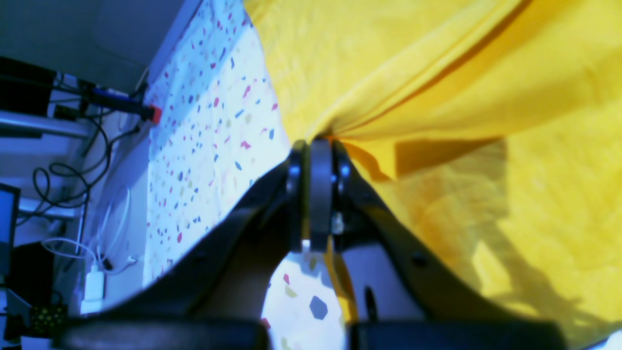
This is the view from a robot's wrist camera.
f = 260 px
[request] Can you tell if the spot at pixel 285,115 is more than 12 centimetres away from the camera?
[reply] yes
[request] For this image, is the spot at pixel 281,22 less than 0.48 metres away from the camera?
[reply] yes
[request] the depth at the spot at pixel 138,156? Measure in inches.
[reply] Estimated at 19.3 inches.
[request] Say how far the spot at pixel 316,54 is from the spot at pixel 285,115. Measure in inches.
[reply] They're about 2.1 inches apart.
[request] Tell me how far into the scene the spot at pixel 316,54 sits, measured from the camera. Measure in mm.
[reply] I'd estimate 205 millimetres.
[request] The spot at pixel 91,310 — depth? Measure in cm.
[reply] Approximately 46.0 centimetres.
